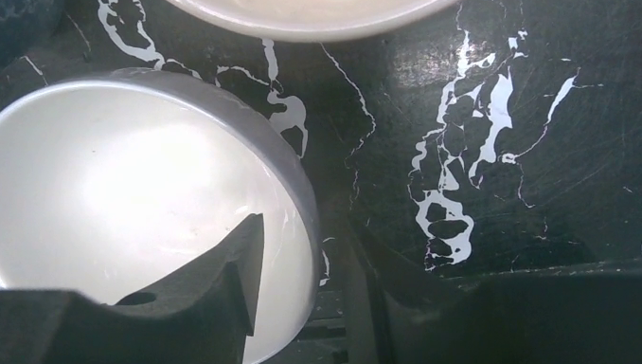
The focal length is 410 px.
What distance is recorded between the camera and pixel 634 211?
7.41 inches

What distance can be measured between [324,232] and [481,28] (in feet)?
0.37

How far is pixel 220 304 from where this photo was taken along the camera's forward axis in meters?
0.09

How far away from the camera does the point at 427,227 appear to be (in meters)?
0.20

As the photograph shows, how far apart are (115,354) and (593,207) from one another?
203 millimetres

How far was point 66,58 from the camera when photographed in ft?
0.55

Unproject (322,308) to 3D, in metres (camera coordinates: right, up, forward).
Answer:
(0.001, -0.070, 0.229)

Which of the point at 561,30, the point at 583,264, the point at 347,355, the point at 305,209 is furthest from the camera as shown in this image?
the point at 347,355

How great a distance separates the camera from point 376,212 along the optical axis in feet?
0.64

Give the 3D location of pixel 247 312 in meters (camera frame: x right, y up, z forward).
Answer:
(-0.022, -0.039, 0.125)

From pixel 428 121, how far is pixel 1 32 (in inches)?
5.98

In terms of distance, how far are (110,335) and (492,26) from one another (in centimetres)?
16.0

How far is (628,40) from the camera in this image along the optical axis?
0.15m

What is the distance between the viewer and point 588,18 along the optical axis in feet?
0.50

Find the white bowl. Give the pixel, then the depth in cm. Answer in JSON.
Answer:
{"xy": [121, 185], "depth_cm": 16.6}

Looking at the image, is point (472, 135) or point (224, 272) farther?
point (472, 135)

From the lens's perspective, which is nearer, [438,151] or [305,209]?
[305,209]

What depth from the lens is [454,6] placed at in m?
0.15
